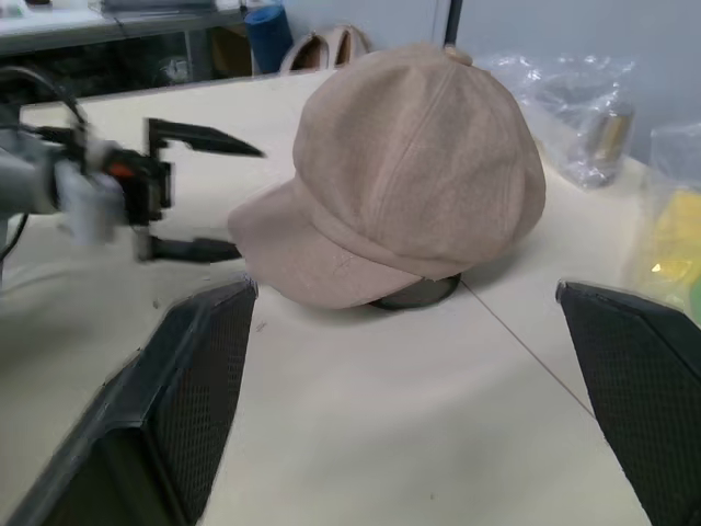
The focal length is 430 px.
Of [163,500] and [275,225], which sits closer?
[163,500]

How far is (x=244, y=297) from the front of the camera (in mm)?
91

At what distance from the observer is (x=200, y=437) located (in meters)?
0.07

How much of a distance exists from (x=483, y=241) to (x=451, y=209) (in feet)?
0.12

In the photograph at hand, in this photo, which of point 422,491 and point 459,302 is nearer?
point 422,491

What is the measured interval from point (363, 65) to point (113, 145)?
18.3cm

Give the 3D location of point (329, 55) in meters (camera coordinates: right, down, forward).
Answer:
(-0.041, -0.556, 1.155)

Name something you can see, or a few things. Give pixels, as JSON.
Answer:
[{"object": "hat stand", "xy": [423, 290]}]

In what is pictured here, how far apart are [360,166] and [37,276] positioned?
315 mm

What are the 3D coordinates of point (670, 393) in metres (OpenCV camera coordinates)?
(0.050, 0.020, 0.066)

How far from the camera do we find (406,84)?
29.1 cm

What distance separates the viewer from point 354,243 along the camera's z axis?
310mm

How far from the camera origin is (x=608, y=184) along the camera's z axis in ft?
1.84

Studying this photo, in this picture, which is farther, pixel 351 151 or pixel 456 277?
pixel 456 277

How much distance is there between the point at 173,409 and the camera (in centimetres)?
6.0

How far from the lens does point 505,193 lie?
1.037ft

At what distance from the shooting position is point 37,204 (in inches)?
11.06

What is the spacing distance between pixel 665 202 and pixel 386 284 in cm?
38.1
